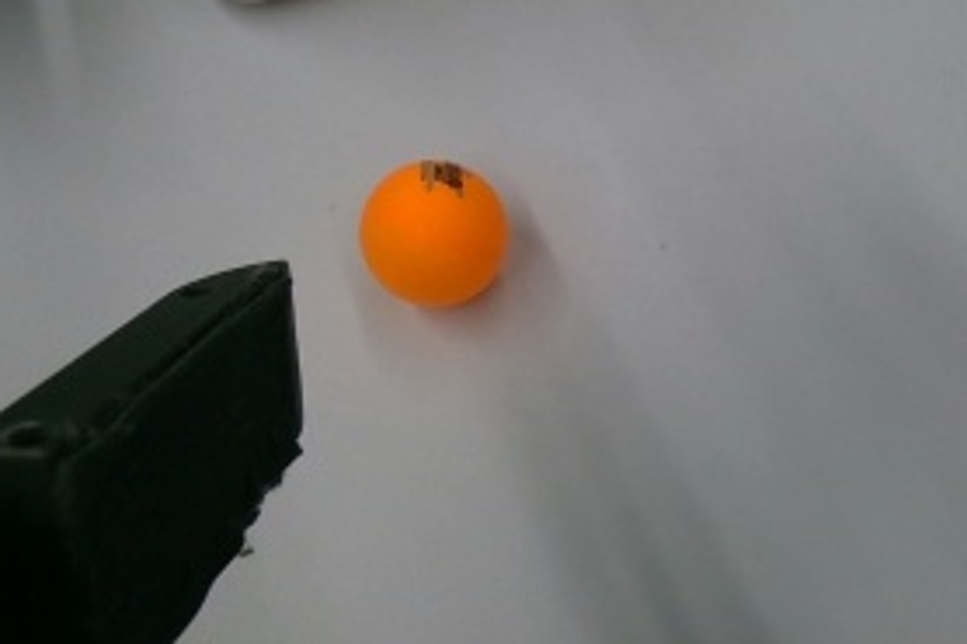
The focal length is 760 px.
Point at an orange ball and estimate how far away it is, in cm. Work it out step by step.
Location: (436, 221)
Edges: (371, 202), (499, 266)
Size in the image = √((499 − 371)² + (266 − 202)²) = 143 px
Actual size ≈ 3.7 cm
Distance from the camera = focal length × actual size ÷ size in the image = 760 × 3.7 ÷ 143 = 19.7 cm
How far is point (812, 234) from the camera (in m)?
0.23
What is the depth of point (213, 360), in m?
0.06
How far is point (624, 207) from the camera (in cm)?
23.8
